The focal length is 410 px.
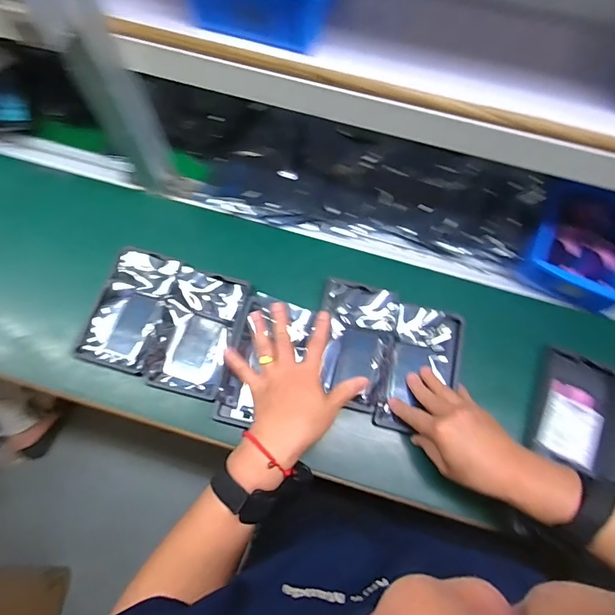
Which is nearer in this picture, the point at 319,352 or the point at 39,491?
the point at 319,352

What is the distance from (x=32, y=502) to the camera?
114.5cm

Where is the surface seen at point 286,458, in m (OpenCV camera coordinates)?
(-0.020, 0.142, 0.385)

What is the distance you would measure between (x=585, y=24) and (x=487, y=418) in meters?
0.40

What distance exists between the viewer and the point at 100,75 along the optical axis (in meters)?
0.41

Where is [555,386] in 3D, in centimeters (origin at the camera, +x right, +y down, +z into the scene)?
(31.0, 9.8, 51.0)

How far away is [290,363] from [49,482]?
1067 millimetres

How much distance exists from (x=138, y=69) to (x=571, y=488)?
23.27 inches

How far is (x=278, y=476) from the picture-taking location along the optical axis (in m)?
0.39

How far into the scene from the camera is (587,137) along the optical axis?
0.36 metres

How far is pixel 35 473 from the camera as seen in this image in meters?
1.12

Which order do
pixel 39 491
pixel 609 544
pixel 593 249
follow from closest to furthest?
pixel 609 544, pixel 593 249, pixel 39 491

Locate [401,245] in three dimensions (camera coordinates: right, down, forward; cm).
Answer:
(13.2, -8.8, 57.8)

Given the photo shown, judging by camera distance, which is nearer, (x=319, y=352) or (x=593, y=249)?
(x=319, y=352)

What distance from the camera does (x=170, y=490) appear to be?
117.6 centimetres

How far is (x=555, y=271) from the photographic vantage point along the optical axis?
1.637 ft

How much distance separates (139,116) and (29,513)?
119.9 cm

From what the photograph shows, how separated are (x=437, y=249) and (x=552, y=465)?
0.30m

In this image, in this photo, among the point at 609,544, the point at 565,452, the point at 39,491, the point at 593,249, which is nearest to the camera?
the point at 609,544

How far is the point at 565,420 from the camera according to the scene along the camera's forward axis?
0.49 m

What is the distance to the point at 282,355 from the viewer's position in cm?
45.2

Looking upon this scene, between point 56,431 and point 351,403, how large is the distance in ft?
3.19

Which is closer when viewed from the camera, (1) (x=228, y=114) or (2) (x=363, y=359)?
(2) (x=363, y=359)
